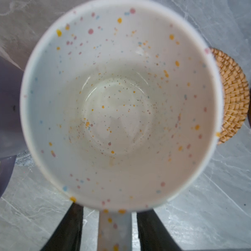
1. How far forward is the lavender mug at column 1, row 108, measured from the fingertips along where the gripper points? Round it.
Approx. 0.02 m
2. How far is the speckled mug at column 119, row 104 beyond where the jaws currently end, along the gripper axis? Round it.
Approx. 0.08 m
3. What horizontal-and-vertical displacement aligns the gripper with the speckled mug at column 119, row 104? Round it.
Right 0.01 m, then up 0.04 m
